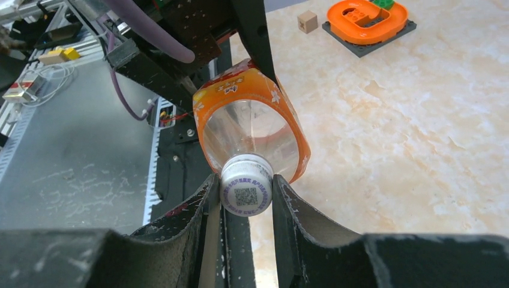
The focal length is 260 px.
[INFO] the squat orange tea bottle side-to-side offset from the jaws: Right 0.5 cm
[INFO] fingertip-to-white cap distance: 1.2 cm
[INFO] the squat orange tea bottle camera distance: 17.5 cm
